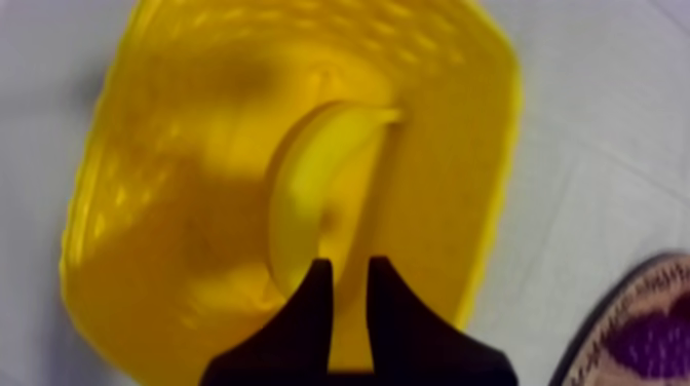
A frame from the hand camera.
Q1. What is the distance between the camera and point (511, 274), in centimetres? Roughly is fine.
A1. I'd estimate 29 centimetres.

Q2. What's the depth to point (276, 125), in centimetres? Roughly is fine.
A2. The camera is 26 centimetres from point (276, 125).

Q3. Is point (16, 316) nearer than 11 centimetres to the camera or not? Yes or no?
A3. No

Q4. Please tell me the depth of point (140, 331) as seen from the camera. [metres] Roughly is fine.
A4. The camera is 0.17 metres from point (140, 331).

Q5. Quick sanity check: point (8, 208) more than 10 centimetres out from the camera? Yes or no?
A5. Yes

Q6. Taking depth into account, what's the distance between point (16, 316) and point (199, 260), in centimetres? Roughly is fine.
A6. About 19 centimetres apart.

